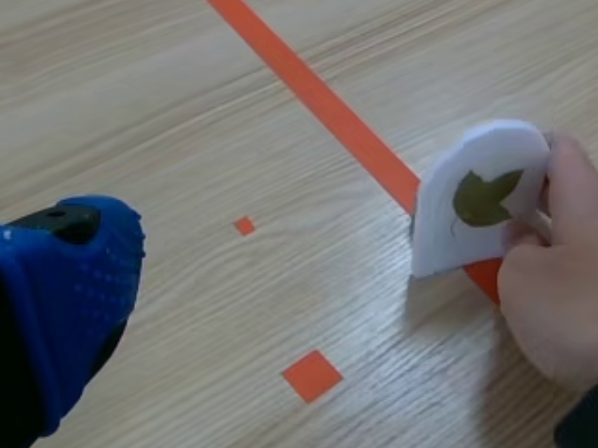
The camera is separated from the leaf card at <477, 191> by 13in.
The point at <307, 389> is at a depth of 13in.
The point at <572, 12> has a depth from the camera of 19in.
The point at <512, 58> lies at roughly 18in from the camera.
The point at <150, 342> is at a depth of 14in.
From the lens, the point at <389, 447> is about 12in away.
In camera coordinates, the point at <320, 420> has a depth of 12in.
